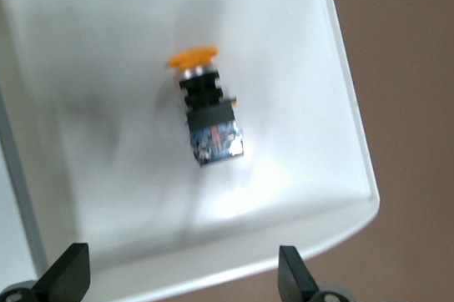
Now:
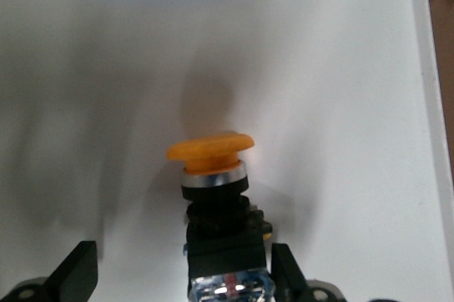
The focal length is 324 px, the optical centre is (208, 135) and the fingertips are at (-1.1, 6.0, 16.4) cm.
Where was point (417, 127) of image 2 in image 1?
[327, 41]
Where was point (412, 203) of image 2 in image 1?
[329, 91]
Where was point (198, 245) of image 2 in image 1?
[193, 113]
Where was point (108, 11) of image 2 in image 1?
out of view
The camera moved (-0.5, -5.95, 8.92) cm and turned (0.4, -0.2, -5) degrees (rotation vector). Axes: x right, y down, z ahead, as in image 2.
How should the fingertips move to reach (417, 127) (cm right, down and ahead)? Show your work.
Same point in image 1: (327, 41)
Lens distortion: small
With the camera's turn undone = (327, 41) rotated by (-0.4, 0.2, 5) degrees = (336, 54)
Parallax in x = 336 - 417 = -81 px
Pixels from centre = 336 - 208 = 128 px
Depth = (focal length * move right - pixels from centre * move ahead) / parallax = (324 * (-0.5) - 128 * 8.92) / (-81) = (-162 - 1141.76) / (-81) = -1303.76 / (-81) = 16.1 cm
Right of the camera: about 10.6 cm
Down from the camera: about -0.4 cm
Offset = (right, down, depth) - fingertips = (10.6, -0.4, 16.1) - (-1.1, 6.0, 16.4) = (11.7, -6.4, -0.3) cm
Between the fingers? no
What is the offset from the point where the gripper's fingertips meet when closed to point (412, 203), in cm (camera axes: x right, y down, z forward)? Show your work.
Same point in image 1: (329, 91)
Lens distortion: small
With the camera's turn undone = (329, 91) rotated by (-0.4, 0.2, 5) degrees = (333, 104)
Parallax in y = 104 - 203 = -99 px
Pixels from centre = 104 - 135 = -31 px
Depth = (focal length * move down - pixels from centre * move ahead) / parallax = (324 * (-5.95) - (-31) * 8.92) / (-99) = (-1927.8 - (-276.52)) / (-99) = -1651.28 / (-99) = 16.7 cm
Right of the camera: about 10.7 cm
Down from the camera: about 3.6 cm
Offset = (right, down, depth) - fingertips = (10.7, 3.6, 16.7) - (-1.1, 6.0, 16.4) = (11.8, -2.4, 0.3) cm
Between the fingers? no
